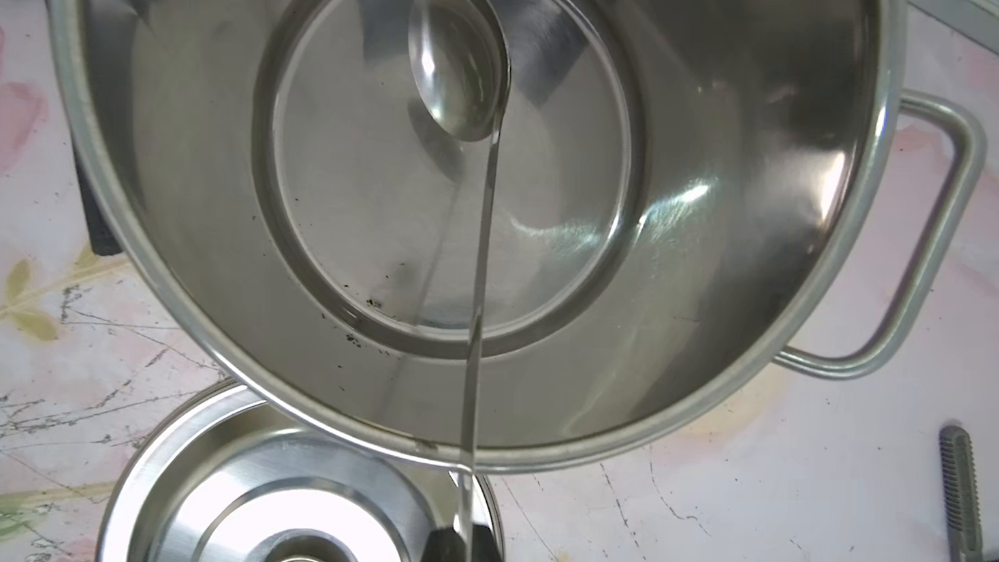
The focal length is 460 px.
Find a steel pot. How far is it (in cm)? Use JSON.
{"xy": [703, 16], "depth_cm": 22.7}
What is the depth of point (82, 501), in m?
0.296
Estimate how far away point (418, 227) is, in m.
0.307
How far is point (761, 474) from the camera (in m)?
0.339
